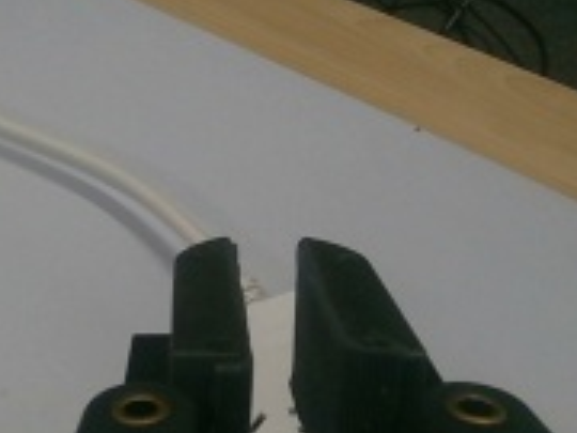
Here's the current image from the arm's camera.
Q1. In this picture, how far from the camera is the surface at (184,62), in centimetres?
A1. 35.4 centimetres

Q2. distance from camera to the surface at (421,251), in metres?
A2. 0.288 metres

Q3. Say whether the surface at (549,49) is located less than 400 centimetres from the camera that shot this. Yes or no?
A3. Yes

